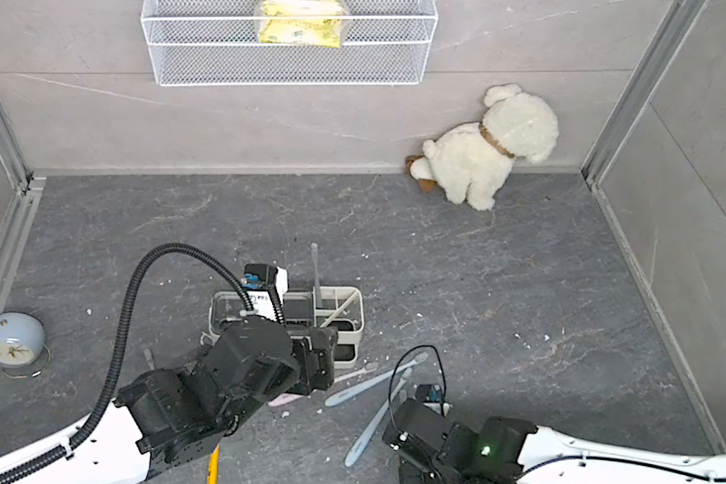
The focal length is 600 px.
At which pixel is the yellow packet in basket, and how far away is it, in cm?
(293, 12), 89.1 cm
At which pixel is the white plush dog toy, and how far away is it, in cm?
(472, 162), 111.3 cm
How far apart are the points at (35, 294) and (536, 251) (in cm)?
90.8
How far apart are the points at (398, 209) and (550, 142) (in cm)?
29.5
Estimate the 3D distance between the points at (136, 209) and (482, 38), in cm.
70.9
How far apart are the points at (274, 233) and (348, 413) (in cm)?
37.1
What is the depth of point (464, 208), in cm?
116.5
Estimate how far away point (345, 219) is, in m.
1.157
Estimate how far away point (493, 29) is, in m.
1.021
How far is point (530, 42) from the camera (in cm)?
104.5
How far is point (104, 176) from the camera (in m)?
1.241
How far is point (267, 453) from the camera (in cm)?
87.6
